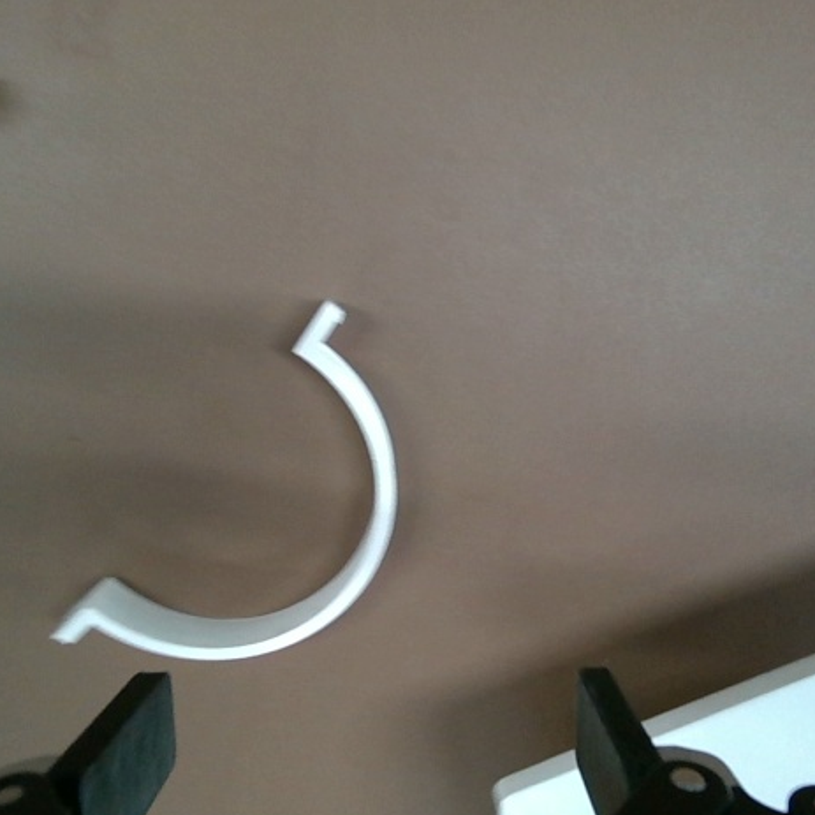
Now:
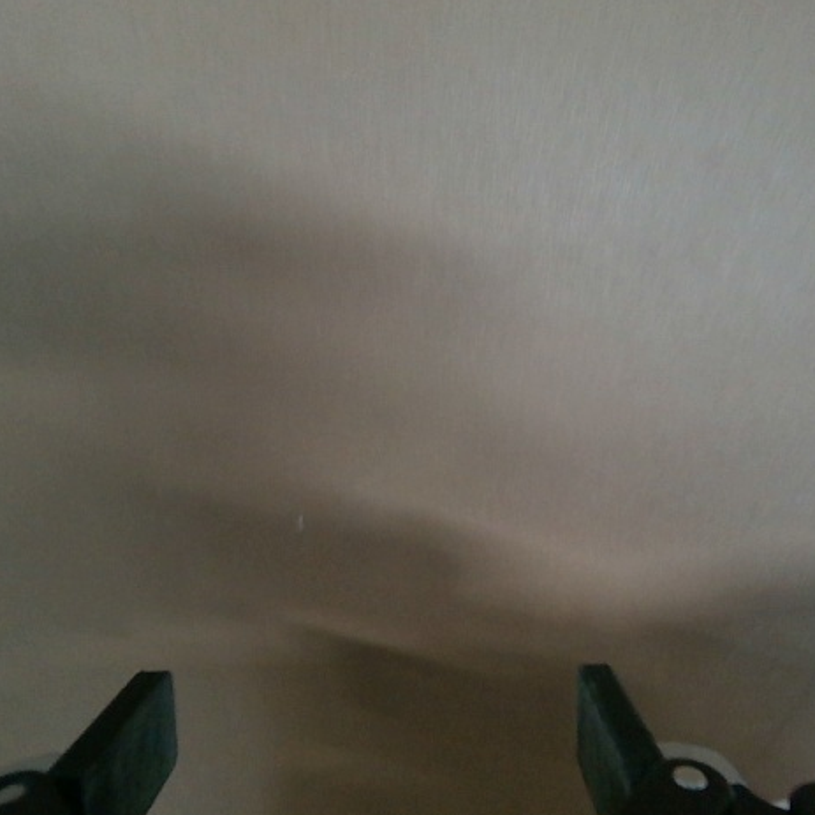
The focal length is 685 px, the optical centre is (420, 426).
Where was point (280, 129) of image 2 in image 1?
[589, 484]
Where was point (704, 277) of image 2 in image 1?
[789, 508]
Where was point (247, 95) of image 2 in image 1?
[574, 473]
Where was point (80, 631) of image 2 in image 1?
[499, 732]
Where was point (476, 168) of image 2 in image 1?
[677, 483]
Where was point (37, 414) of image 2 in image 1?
[480, 628]
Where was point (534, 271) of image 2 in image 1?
[709, 521]
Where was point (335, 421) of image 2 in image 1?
[622, 606]
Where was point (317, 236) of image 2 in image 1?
[608, 525]
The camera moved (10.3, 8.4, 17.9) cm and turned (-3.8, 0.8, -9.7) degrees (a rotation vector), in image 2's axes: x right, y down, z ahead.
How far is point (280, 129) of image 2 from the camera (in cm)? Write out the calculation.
In image 1: (589, 484)
Lens distortion: small
Corrected for the turn = (589, 484) rotated by (3.8, -0.8, 9.7) degrees = (570, 465)
Parallax in y = 465 - 129 = 336 px
Pixels from centre = 465 - 426 = 39 px
Depth = (focal length * move down - pixels from centre * move ahead) / parallax = (685 * 8.4 - 39 * 17.9) / 336 = (5754 - 698.1) / 336 = 5055.9 / 336 = 15.0 cm
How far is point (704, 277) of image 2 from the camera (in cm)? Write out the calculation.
In image 1: (789, 508)
Lens distortion: small
Corrected for the turn = (789, 508) rotated by (3.8, -0.8, 9.7) degrees = (759, 521)
Parallax in y = 521 - 277 = 244 px
Pixels from centre = 521 - 426 = 95 px
Depth = (focal length * move down - pixels from centre * move ahead) / parallax = (685 * 8.4 - 95 * 17.9) / 244 = (5754 - 1700.5) / 244 = 4053.5 / 244 = 16.6 cm
